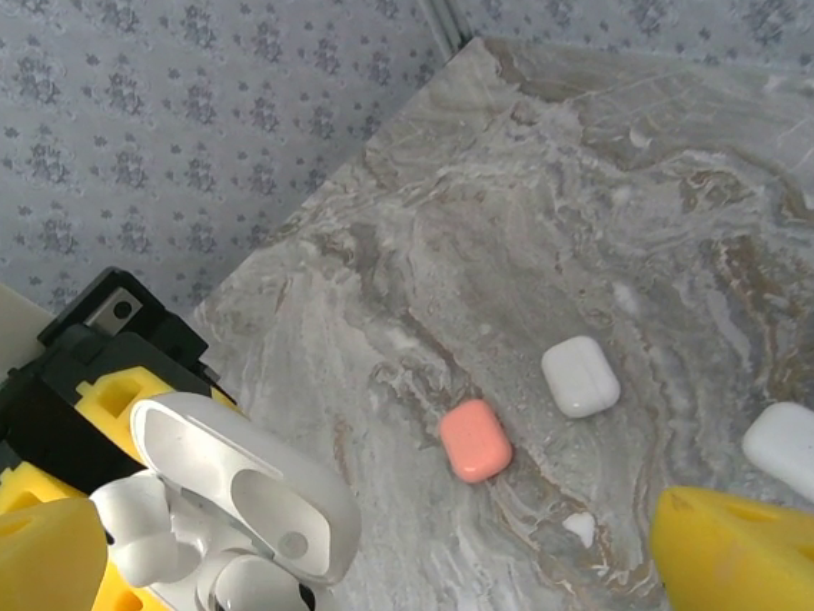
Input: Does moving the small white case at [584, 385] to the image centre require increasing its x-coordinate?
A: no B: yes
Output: A
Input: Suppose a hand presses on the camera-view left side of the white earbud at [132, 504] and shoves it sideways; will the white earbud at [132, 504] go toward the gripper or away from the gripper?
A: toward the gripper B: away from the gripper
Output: A
